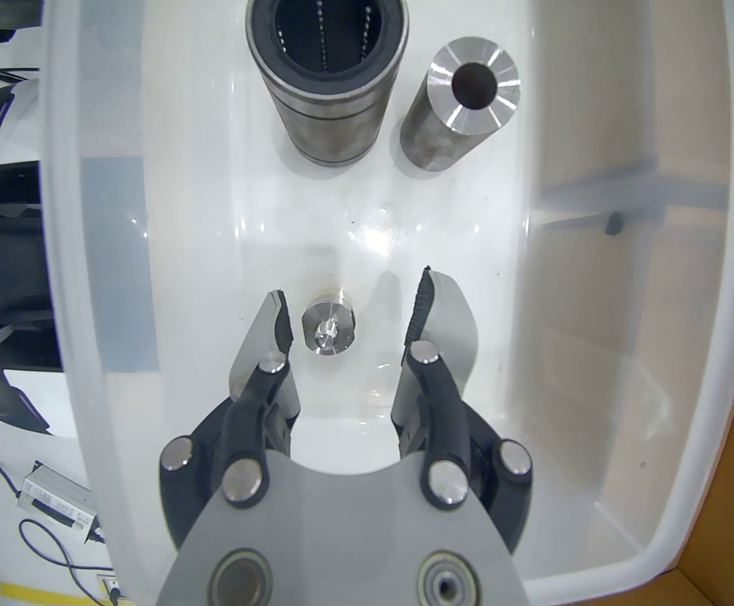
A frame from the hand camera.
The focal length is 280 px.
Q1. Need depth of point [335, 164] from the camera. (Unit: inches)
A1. The depth is 6 inches.

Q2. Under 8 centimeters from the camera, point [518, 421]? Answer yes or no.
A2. no

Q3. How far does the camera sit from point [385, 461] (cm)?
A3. Depth: 18 centimeters.

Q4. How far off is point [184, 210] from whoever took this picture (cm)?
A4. It's about 15 centimeters away.

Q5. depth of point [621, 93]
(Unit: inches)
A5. Approximately 4 inches.

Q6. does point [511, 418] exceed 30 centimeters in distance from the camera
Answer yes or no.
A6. no

